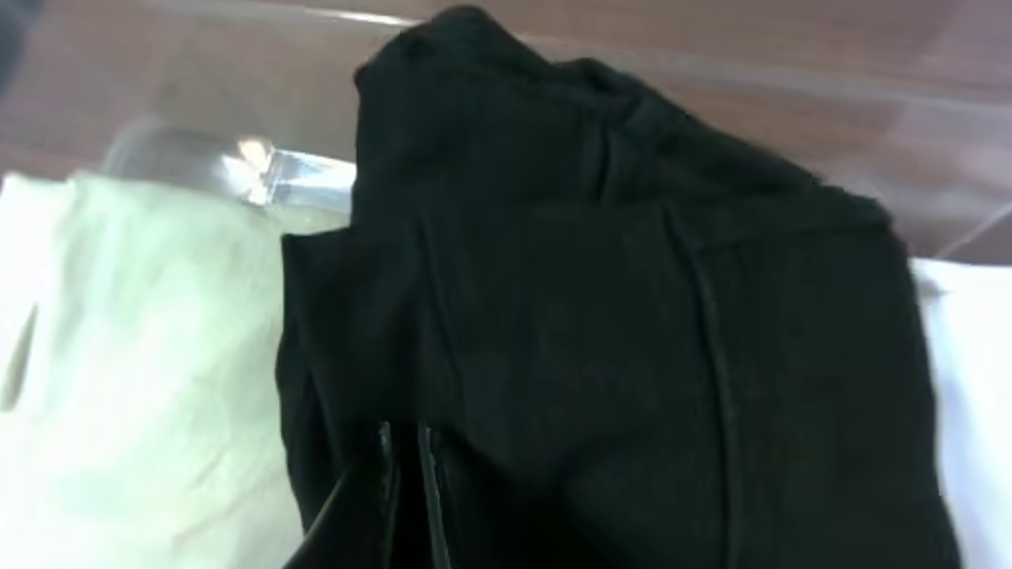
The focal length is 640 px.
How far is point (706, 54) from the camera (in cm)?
21.5
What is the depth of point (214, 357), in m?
0.149
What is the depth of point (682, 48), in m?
0.218
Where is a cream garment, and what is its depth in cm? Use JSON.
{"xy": [111, 393], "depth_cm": 15.4}
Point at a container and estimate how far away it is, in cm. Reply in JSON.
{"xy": [143, 8], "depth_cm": 28.6}
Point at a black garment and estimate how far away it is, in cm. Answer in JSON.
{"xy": [601, 296], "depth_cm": 12.1}
